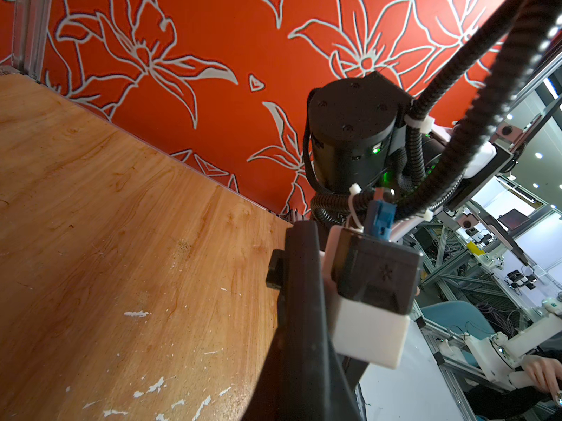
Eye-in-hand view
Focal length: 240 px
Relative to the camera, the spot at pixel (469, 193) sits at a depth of 0.368m.
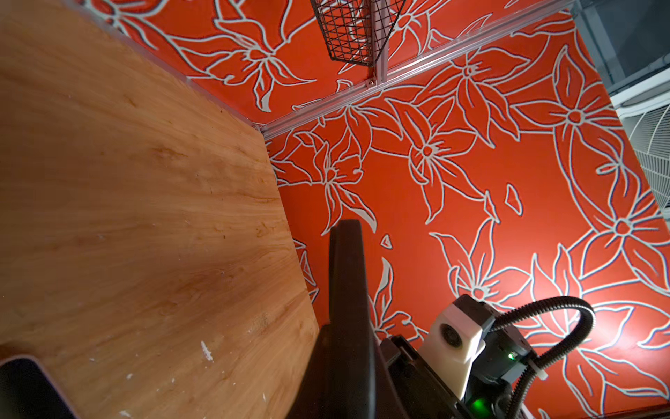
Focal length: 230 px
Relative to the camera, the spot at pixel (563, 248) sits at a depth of 0.630m.
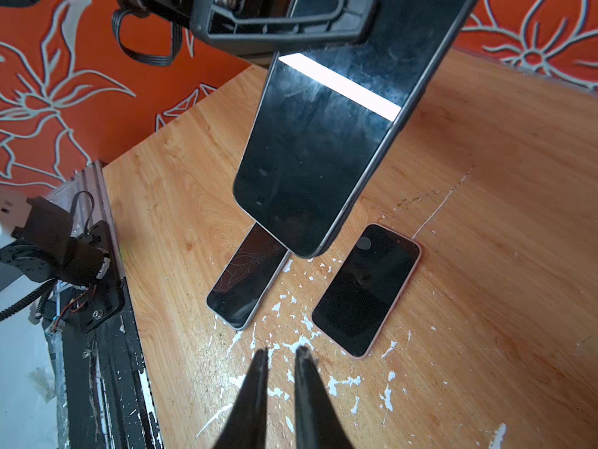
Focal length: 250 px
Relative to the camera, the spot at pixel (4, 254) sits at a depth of 0.288m.
